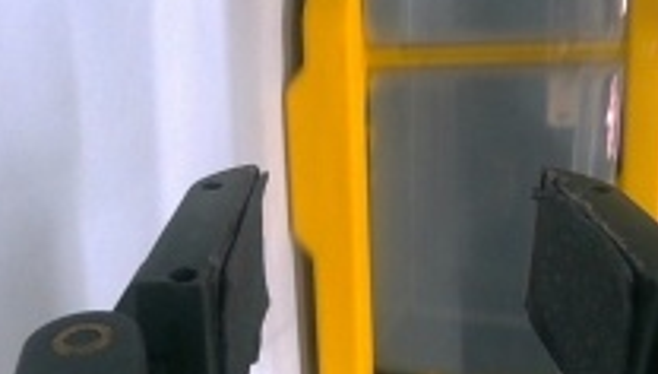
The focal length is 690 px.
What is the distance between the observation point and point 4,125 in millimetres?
120

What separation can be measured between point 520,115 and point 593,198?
12.6 cm

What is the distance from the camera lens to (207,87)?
0.609 ft

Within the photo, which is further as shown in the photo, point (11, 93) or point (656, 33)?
point (656, 33)

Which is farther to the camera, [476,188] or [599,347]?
[476,188]

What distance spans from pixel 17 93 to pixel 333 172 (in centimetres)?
12.1

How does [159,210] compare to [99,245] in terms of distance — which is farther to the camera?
[159,210]

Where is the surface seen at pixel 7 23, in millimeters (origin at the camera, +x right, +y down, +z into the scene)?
(-55, -28, 120)

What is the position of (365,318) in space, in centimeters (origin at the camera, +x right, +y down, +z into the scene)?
(1.3, 4.7, 24.4)

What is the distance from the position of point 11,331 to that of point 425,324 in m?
0.153

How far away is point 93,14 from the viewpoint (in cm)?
14.1

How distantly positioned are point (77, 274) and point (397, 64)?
0.420ft

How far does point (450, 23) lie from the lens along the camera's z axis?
21.9 cm

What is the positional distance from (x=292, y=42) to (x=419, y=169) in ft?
0.200

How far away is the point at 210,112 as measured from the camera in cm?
18.7

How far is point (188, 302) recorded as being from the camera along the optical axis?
3.01 inches

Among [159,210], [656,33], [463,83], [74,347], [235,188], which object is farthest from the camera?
[463,83]

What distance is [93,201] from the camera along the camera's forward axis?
14.3 cm

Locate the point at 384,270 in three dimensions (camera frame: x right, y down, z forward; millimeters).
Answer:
(20, 30, 244)

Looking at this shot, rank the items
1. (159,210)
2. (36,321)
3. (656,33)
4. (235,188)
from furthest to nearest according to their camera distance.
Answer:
1. (656,33)
2. (159,210)
3. (36,321)
4. (235,188)

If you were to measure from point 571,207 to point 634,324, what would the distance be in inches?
0.88

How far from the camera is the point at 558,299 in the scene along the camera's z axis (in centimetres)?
9.8

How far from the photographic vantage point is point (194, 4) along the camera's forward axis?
0.179 metres
